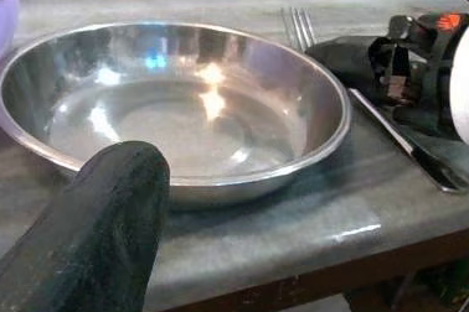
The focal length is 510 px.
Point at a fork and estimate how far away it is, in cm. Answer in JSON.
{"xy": [447, 180], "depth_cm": 24.8}
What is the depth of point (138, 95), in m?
0.266
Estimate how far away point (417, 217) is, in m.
0.230
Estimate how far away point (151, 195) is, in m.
0.091
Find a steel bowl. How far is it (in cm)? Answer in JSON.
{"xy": [243, 112], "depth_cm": 27.3}
